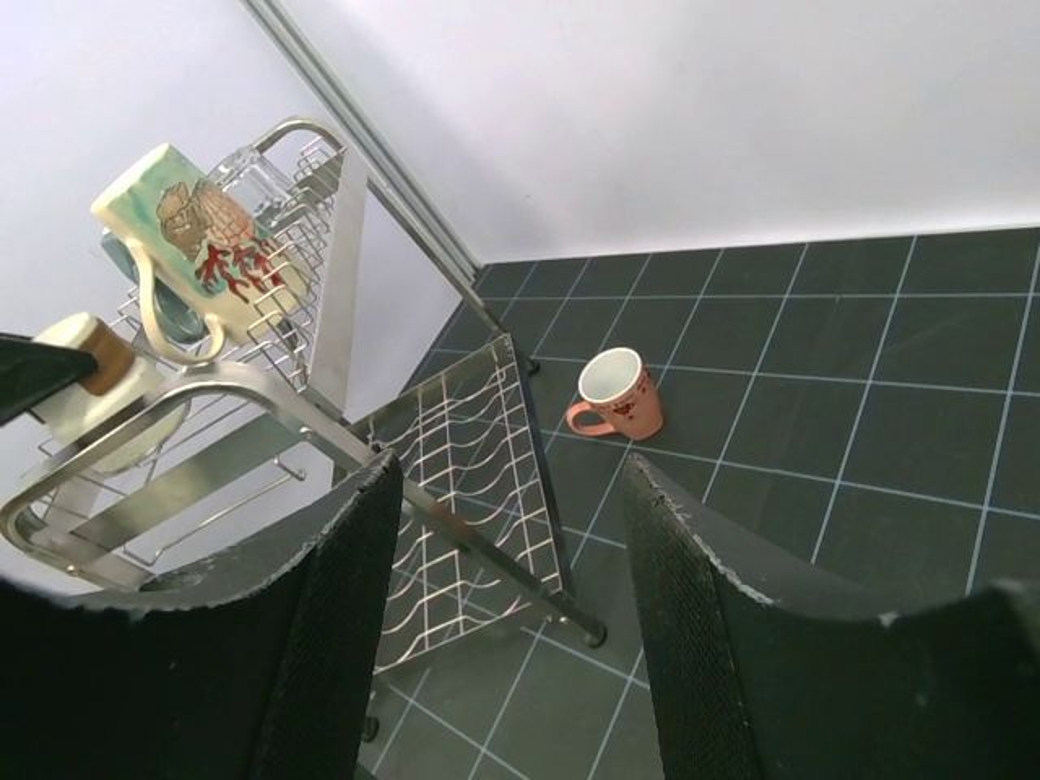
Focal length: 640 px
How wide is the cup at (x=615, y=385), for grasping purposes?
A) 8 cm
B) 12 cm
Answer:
A) 8 cm
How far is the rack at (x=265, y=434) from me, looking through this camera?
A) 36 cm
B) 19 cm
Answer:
A) 36 cm
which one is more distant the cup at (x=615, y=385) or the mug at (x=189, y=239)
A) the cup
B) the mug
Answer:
A) the cup
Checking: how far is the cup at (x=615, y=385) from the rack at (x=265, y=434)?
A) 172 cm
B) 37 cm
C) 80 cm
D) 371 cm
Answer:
B) 37 cm
